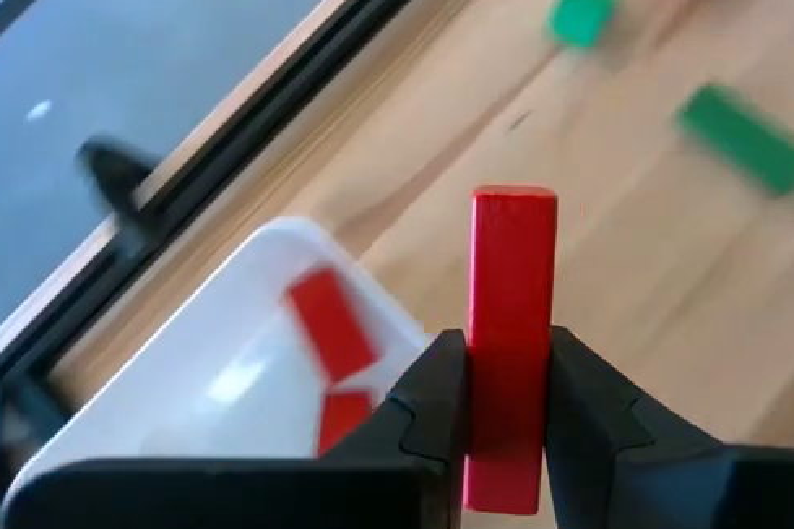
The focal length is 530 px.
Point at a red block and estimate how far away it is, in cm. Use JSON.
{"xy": [512, 210], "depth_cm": 8.9}
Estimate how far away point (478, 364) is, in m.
0.091
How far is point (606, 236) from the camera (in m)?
0.308
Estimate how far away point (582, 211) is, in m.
0.311
